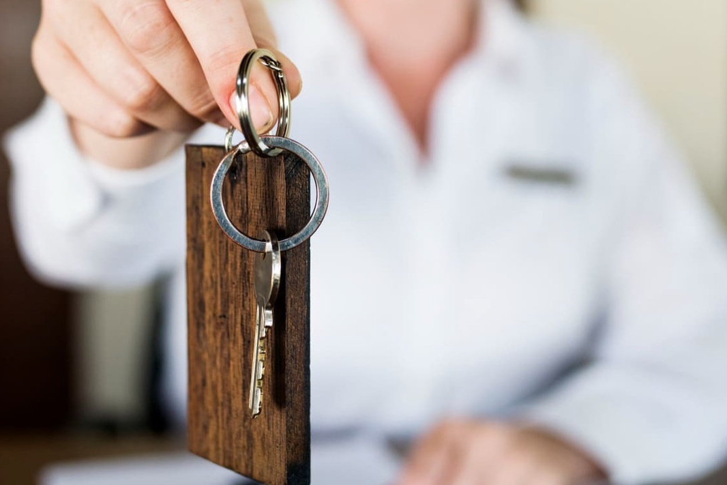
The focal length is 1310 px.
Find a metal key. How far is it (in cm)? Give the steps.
Pixel: (263, 315)
Edges: (253, 417), (268, 231)
Size in the image = sqrt((268 - 253)**2 + (417 - 231)**2) = 187 px
True size ~ 5.3 cm
Depth = focal length * true size / size in the image = 1310 * 5.3 / 187 = 37.1 cm
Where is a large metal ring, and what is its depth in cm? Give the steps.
Pixel: (312, 217)
Edges: (215, 214), (327, 178)
Size in the image = sqrt((327 - 215)**2 + (214 - 178)**2) = 118 px
True size ~ 3.3 cm
Depth = focal length * true size / size in the image = 1310 * 3.3 / 118 = 36.6 cm
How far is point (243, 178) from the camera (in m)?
0.38
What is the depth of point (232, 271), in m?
0.39
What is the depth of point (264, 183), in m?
0.37
